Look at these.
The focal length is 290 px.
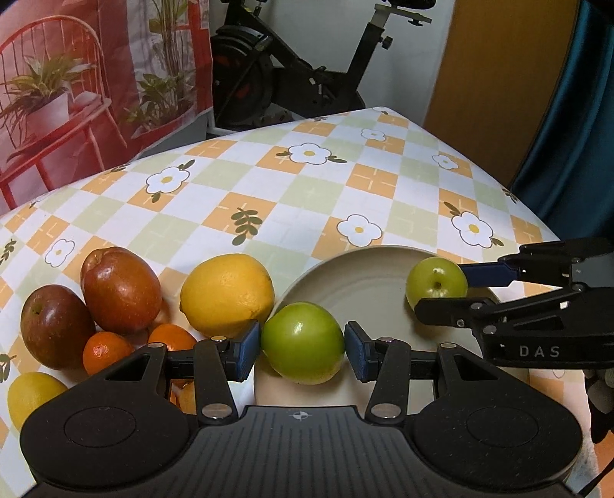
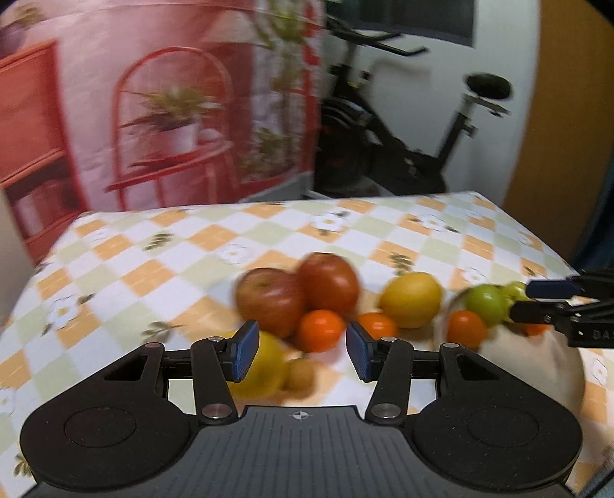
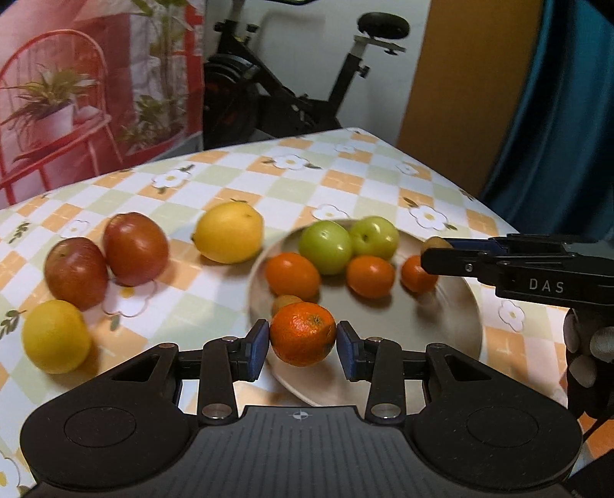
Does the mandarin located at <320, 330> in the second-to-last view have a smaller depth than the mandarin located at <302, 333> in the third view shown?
no
